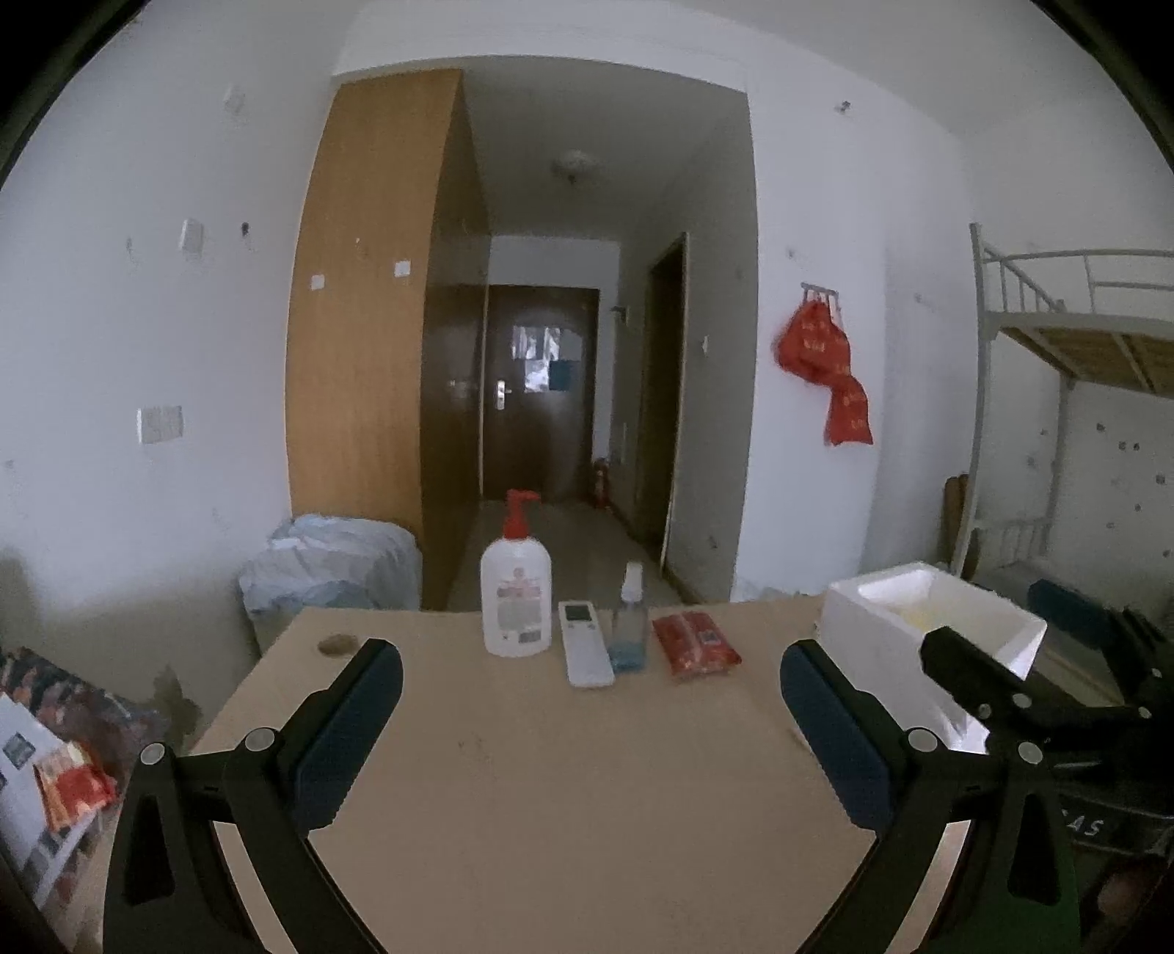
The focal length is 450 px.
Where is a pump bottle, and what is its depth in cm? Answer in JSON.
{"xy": [516, 589], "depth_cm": 47.5}
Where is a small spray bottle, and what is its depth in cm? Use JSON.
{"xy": [627, 624], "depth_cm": 47.4}
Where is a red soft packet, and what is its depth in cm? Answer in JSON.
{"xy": [692, 645], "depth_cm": 47.8}
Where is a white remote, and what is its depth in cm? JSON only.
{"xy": [584, 651], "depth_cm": 49.3}
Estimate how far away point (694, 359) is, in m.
2.14
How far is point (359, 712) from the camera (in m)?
0.08
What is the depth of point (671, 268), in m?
2.42
